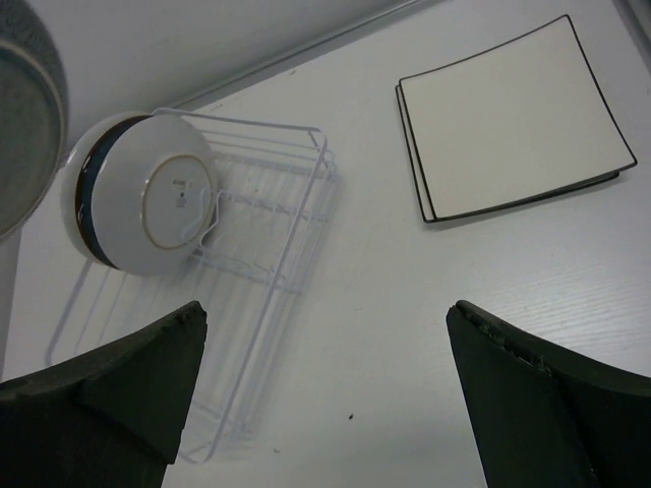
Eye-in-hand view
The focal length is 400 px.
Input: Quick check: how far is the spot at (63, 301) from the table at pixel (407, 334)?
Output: 62.5 cm
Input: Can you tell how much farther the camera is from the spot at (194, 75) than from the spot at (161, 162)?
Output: 22.7 cm
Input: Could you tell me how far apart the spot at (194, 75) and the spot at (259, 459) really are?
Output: 62.0 cm
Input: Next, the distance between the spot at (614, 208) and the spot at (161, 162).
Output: 51.7 cm
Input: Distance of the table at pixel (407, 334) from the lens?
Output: 48.0 cm
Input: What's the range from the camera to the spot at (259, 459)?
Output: 50.5 cm
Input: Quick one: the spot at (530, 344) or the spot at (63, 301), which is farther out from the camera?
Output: the spot at (63, 301)
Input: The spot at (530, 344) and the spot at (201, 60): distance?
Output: 71.6 cm
